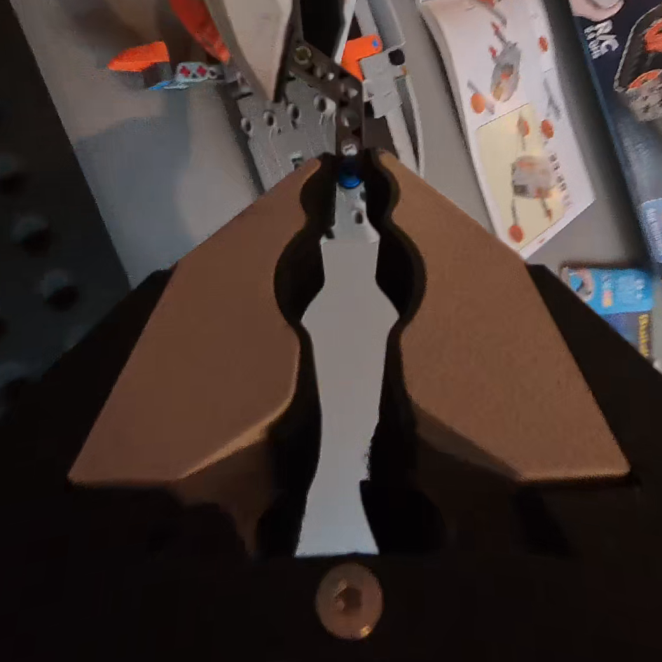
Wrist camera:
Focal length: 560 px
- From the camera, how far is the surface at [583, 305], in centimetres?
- 8.7 cm
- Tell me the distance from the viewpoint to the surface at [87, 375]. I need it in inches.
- 3.2 in
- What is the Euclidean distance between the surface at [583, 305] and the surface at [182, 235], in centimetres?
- 19.4 cm
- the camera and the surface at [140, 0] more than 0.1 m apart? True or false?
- True
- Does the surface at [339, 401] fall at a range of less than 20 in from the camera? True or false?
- True
